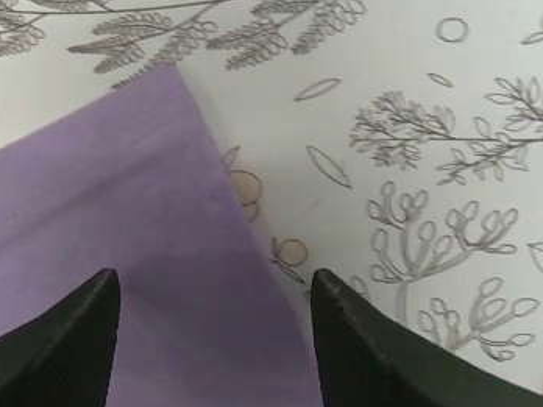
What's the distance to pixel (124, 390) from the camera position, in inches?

~6.3 inches

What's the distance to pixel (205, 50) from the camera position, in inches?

~5.7 inches

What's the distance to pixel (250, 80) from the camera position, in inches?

~5.8 inches

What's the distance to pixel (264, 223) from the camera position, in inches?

~6.0 inches

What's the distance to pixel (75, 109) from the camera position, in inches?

~5.8 inches

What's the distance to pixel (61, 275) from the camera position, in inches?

~6.1 inches

